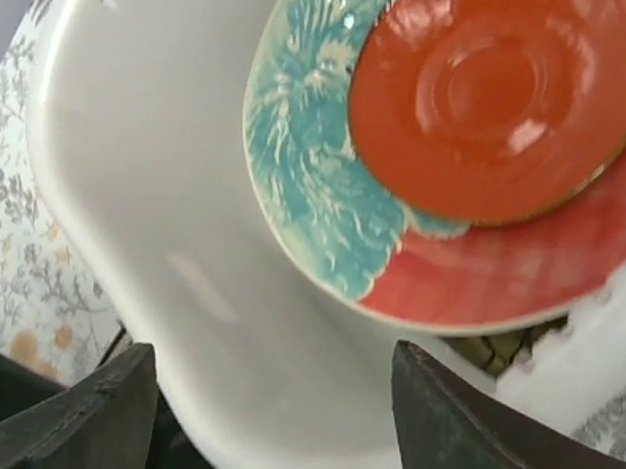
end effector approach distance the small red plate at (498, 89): 13.4 centimetres
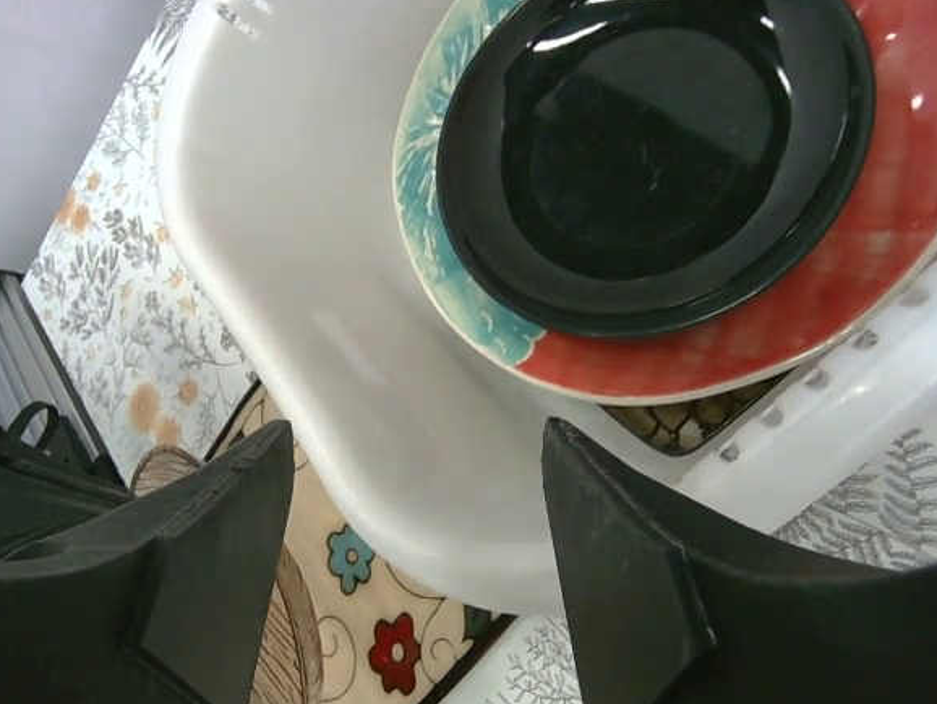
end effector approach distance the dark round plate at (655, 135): 13.0 centimetres
